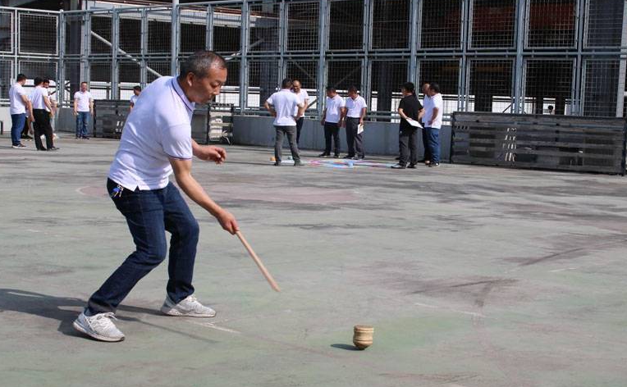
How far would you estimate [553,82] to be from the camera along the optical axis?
23.5 metres

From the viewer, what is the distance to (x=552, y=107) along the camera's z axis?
1081 inches

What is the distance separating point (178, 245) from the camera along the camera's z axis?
6.22 m

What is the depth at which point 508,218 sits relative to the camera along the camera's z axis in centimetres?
1220

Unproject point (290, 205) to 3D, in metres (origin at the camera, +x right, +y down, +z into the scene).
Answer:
(-0.29, 0.15, 12.88)

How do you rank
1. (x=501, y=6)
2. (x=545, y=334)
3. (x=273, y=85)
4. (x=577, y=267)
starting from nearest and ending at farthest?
(x=545, y=334) → (x=577, y=267) → (x=501, y=6) → (x=273, y=85)

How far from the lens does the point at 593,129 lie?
69.3 ft

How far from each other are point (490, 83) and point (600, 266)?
16.6 m

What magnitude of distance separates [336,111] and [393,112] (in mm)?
1852

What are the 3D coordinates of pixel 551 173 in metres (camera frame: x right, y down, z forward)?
(4.95, -0.42, 20.83)

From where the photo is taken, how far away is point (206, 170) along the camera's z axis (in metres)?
18.7

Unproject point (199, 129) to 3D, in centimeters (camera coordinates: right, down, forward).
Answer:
(-348, -193, 3050)

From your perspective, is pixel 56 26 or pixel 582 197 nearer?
pixel 582 197

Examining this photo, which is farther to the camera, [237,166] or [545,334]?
[237,166]

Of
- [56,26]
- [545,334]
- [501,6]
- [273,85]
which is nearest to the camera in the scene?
[545,334]

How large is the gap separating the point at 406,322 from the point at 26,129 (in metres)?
27.7

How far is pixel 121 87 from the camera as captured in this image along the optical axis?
34458 millimetres

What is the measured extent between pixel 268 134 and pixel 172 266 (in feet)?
76.7

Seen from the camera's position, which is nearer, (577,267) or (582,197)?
(577,267)

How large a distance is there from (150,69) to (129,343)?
91.4ft

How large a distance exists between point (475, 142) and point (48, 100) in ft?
32.1

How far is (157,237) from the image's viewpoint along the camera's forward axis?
583 centimetres

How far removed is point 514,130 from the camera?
22486mm
